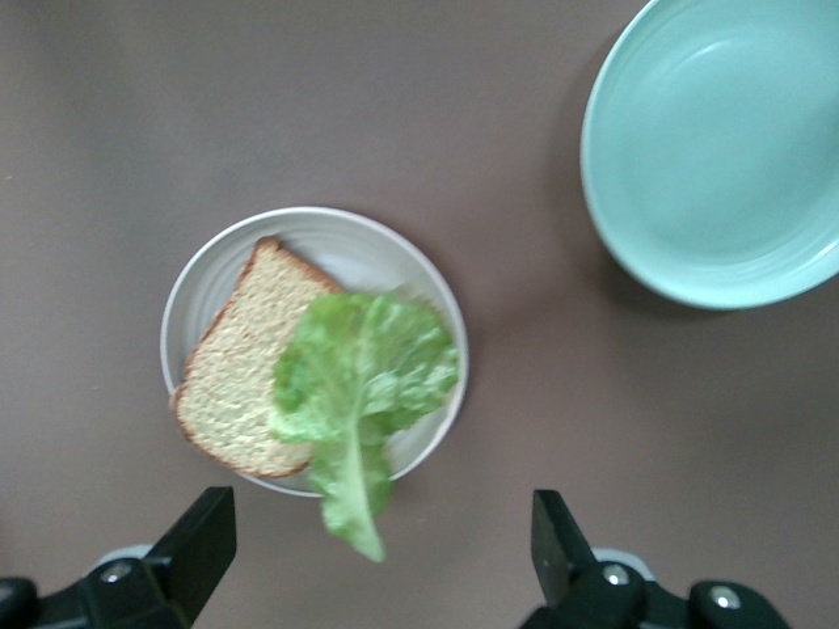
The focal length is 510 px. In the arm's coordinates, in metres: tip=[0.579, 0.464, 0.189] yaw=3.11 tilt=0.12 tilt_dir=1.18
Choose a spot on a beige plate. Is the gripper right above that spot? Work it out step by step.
Beige plate: at (379, 243)
Where the gripper would land: (414, 351)
Offset right in the image ≈ -0.020 m
Offset up in the image ≈ 0.068 m
Image right, in the arm's axes = (cos(yaw), sin(yaw)) = (cos(3.11), sin(3.11)) = (-1.000, 0.032)
Image up, in the arm's axes = (-sin(yaw), cos(yaw)) = (-0.032, -1.000)
Move = offset right × image right + offset up × image up = -0.020 × (-1.000, 0.032) + 0.068 × (-0.032, -1.000) = (0.018, -0.069) m
Target = tip + move = (0.579, 0.464) + (0.018, -0.069) = (0.597, 0.395) m
Length of the move = √(0.018² + (-0.069)²) = 0.071 m
Lined up (within 0.02 m)? 0.071 ≥ 0.02, so no
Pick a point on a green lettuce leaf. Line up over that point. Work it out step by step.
Green lettuce leaf: at (361, 380)
Where the gripper would land: (414, 351)
Offset right in the image ≈ -0.033 m
Offset up in the image ≈ -0.015 m
Image right, in the arm's axes = (cos(yaw), sin(yaw)) = (cos(3.11), sin(3.11)) = (-1.000, 0.032)
Image up, in the arm's axes = (-sin(yaw), cos(yaw)) = (-0.032, -1.000)
Move = offset right × image right + offset up × image up = -0.033 × (-1.000, 0.032) + (-0.015) × (-0.032, -1.000) = (0.033, 0.014) m
Target = tip + move = (0.579, 0.464) + (0.033, 0.014) = (0.612, 0.478) m
Length of the move = √(0.033² + 0.014²) = 0.036 m
Lined up before moving (within 0.02 m)? 0.036 ≥ 0.02, so no
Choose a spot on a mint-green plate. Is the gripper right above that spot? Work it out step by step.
Mint-green plate: at (721, 146)
Where the gripper would land: (414, 351)
Offset right in the image ≈ 0.191 m
Offset up in the image ≈ 0.124 m
Image right, in the arm's axes = (cos(yaw), sin(yaw)) = (cos(3.11), sin(3.11)) = (-1.000, 0.032)
Image up, in the arm's axes = (-sin(yaw), cos(yaw)) = (-0.032, -1.000)
Move = offset right × image right + offset up × image up = 0.191 × (-1.000, 0.032) + 0.124 × (-0.032, -1.000) = (-0.195, -0.118) m
Target = tip + move = (0.579, 0.464) + (-0.195, -0.118) = (0.384, 0.346) m
Length of the move = √((-0.195)² + (-0.118)²) = 0.228 m
Lined up (within 0.02 m)? 0.228 ≥ 0.02, so no
